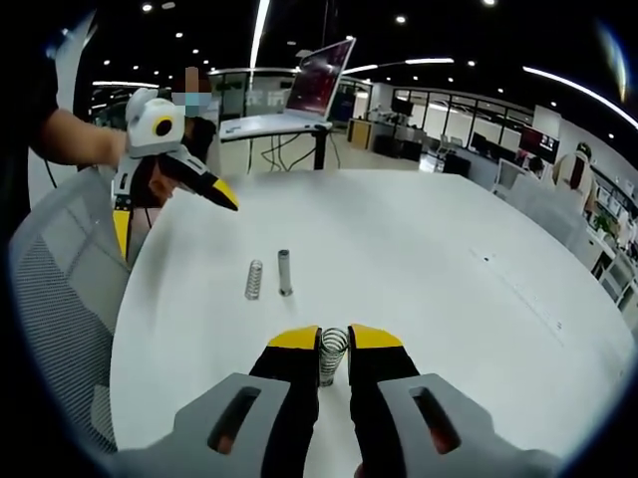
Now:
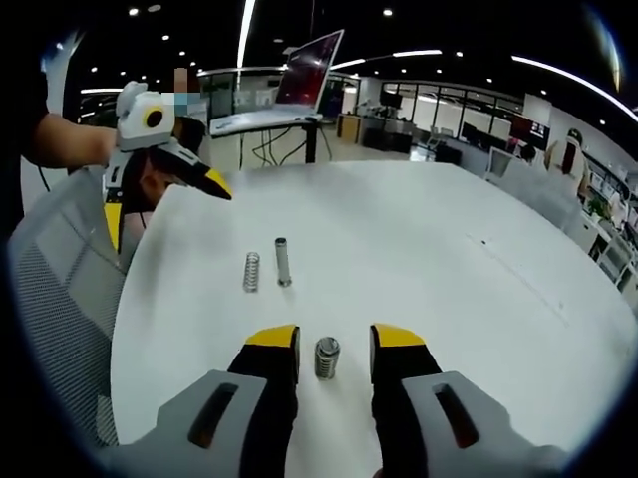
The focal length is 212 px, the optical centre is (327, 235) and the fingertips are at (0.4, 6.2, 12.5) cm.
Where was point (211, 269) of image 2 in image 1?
[215, 275]
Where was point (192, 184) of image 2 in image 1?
[200, 193]
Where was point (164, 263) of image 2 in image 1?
[169, 268]
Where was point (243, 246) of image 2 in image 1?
[247, 253]
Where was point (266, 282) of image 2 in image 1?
[268, 290]
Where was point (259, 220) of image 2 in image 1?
[264, 227]
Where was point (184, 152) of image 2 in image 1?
[193, 161]
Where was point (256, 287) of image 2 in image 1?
[257, 295]
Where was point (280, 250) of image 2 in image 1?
[283, 262]
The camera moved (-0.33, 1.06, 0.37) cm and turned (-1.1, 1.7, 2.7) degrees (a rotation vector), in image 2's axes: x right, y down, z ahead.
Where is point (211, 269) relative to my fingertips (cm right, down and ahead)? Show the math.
Same point in image 1: (215, 275)
Lens distortion: too large to triangulate
Depth: about 23.5 cm
Right of the camera: about -14.4 cm
Down from the camera: about 4.2 cm
Offset = (right, down, depth) - fingertips = (-14.4, 4.2, 23.5) - (0.4, 6.2, 12.5) = (-14.8, -2.0, 11.0) cm
Between the fingers? no
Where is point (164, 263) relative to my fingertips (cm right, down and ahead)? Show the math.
Same point in image 1: (169, 268)
Lens distortion: too large to triangulate
Depth: about 23.0 cm
Right of the camera: about -22.6 cm
Down from the camera: about 3.9 cm
Offset = (right, down, depth) - fingertips = (-22.6, 3.9, 23.0) - (0.4, 6.2, 12.5) = (-23.0, -2.3, 10.5) cm
Between the fingers? no
